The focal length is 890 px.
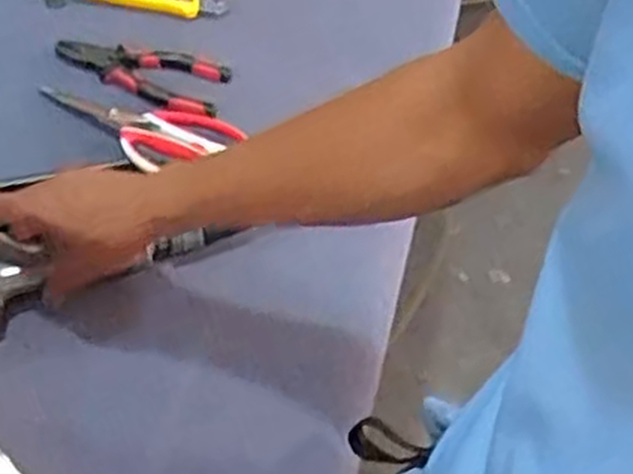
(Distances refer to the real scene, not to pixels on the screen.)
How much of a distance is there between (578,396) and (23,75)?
615mm

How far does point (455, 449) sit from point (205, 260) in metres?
0.324

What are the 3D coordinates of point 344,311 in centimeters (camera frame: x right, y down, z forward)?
(2.2, 6.0, 71.2)

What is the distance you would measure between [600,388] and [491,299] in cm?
131.3

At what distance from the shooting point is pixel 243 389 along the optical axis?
0.674m

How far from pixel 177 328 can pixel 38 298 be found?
10.8 cm

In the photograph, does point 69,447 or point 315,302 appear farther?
point 315,302

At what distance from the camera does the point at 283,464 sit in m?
0.643

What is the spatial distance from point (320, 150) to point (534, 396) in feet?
0.736

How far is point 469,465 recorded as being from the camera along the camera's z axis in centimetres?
41.6

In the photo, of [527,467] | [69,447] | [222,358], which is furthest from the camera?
[222,358]

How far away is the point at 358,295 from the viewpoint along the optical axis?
716 mm

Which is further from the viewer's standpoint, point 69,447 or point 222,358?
point 222,358

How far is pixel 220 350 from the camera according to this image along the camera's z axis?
68.6 centimetres

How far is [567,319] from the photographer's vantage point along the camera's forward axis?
12.81 inches

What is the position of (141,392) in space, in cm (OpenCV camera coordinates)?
(-13.2, 11.7, 65.5)

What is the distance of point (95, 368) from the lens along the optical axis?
0.653 metres

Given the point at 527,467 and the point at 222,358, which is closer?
the point at 527,467

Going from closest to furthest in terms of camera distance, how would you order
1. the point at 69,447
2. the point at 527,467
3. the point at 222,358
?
the point at 527,467, the point at 69,447, the point at 222,358

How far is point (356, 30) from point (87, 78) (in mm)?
283

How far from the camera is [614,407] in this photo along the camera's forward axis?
30.2cm

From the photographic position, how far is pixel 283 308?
2.324 feet

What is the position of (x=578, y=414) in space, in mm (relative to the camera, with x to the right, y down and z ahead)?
(93, 64, 322)
